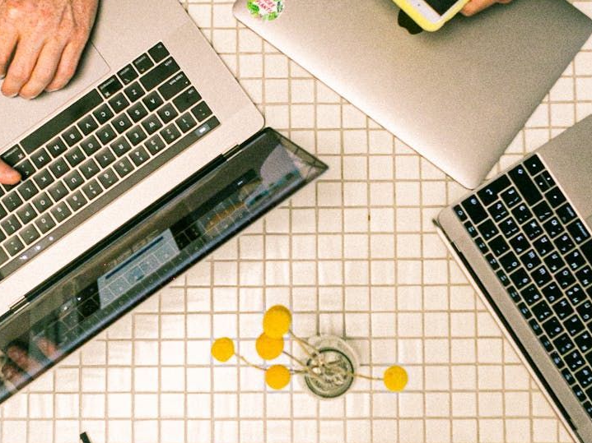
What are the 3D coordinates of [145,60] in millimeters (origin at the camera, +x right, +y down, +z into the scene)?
(-224, -240, 952)

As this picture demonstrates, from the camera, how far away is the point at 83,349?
978 mm

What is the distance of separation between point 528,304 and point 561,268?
0.07m

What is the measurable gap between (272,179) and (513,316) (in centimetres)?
42

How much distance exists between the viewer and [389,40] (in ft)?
3.23

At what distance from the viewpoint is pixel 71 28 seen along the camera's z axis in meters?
0.94

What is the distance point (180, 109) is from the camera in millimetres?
944

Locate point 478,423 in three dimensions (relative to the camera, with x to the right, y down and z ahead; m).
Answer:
(0.28, 0.31, 1.01)

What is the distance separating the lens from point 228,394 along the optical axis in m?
0.99

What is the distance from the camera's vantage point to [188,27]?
0.97 m

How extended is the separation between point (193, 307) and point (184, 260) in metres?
0.16

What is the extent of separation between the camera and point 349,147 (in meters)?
1.02

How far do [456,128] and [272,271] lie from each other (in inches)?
13.8

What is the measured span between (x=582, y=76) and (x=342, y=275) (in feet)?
1.62

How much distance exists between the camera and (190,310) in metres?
0.99

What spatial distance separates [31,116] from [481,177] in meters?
0.68

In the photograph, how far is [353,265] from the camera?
1.01m

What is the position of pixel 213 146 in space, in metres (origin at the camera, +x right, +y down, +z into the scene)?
(-0.12, -0.11, 0.95)
